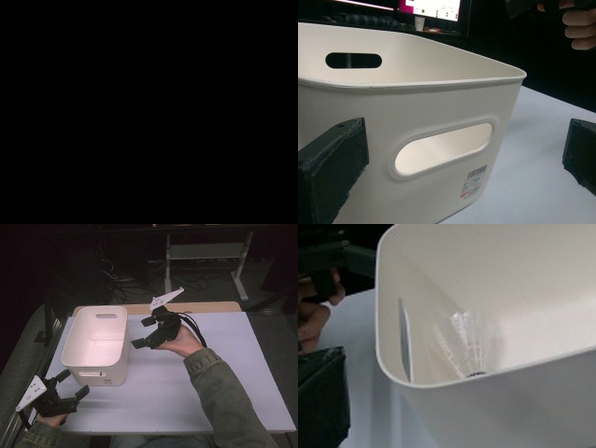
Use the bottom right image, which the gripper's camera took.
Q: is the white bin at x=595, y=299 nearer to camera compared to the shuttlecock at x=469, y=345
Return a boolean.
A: false
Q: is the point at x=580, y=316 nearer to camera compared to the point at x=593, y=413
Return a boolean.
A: false
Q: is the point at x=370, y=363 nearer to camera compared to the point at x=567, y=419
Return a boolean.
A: false
